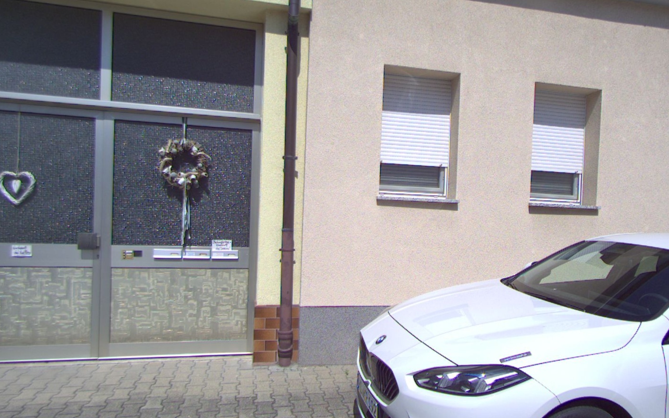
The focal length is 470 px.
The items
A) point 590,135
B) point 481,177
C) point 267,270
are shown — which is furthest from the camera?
point 590,135

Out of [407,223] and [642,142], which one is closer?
[407,223]

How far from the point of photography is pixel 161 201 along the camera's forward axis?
4686 millimetres

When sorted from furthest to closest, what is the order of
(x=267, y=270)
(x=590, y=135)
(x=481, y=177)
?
(x=590, y=135) > (x=481, y=177) > (x=267, y=270)

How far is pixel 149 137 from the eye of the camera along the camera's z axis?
4.63 meters

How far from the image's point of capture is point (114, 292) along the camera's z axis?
4.56 meters

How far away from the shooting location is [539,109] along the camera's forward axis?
17.5 feet

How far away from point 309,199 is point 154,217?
4.93 ft

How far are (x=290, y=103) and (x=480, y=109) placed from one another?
1976mm

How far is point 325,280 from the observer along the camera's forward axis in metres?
4.59

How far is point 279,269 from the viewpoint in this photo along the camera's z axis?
450 centimetres

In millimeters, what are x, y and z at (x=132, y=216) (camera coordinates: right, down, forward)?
(-1930, 77, 4607)

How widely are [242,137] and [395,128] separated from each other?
5.22ft

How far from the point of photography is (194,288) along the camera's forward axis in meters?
4.71

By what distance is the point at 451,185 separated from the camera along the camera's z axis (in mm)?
4825

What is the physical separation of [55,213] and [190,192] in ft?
3.98

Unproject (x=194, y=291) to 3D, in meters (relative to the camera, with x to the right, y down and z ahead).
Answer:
(-1.38, 0.79, 4.70)

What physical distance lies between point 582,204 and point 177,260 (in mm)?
4354

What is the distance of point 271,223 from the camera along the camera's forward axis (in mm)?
4584

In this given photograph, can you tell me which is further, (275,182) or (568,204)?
(568,204)

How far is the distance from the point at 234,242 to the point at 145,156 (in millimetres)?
1148

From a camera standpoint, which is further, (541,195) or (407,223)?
(541,195)

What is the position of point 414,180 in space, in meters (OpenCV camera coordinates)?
(0.88, -0.30, 5.10)
